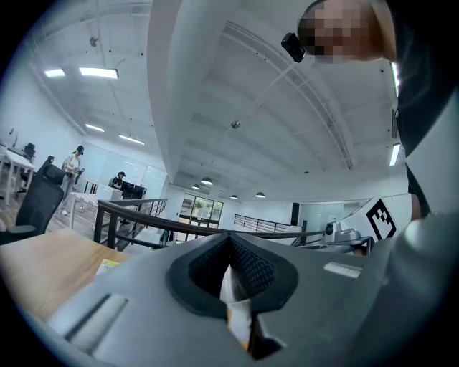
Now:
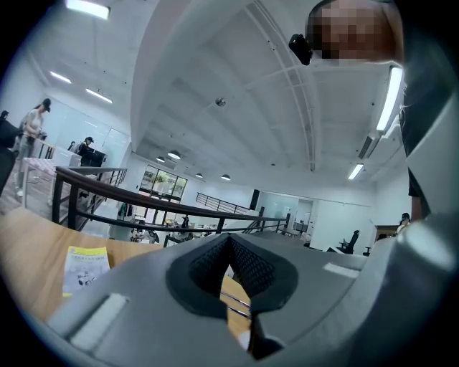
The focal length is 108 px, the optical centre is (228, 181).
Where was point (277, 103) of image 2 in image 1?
[290, 109]
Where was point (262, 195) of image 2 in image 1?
[302, 207]
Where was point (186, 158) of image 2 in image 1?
[219, 182]
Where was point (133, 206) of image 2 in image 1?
[174, 233]
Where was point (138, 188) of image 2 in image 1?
[178, 215]
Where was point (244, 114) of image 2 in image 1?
[263, 129]
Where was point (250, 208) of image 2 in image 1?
[291, 224]
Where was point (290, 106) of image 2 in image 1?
[305, 107]
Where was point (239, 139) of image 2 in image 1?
[265, 154]
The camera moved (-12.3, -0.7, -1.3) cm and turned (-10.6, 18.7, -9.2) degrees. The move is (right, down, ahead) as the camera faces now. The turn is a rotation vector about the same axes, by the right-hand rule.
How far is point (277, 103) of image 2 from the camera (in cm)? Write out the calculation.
Same point in image 1: (290, 109)
Lens distortion: too large to triangulate
Depth ≈ 221.9 cm
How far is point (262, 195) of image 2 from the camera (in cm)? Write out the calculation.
Same point in image 1: (302, 207)
Lens distortion: too large to triangulate
Depth ≈ 706.7 cm
